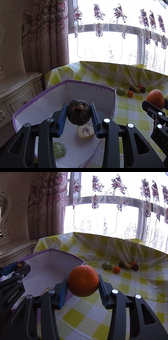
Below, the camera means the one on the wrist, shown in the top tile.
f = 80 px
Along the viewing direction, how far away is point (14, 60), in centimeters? 61 centimeters from the camera.
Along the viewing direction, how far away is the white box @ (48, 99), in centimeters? 31 centimeters from the camera.
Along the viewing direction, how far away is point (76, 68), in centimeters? 49 centimeters from the camera.
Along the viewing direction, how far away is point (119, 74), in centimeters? 54 centimeters from the camera.
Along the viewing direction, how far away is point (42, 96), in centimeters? 28 centimeters from the camera.
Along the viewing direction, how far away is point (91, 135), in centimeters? 21 centimeters from the camera.
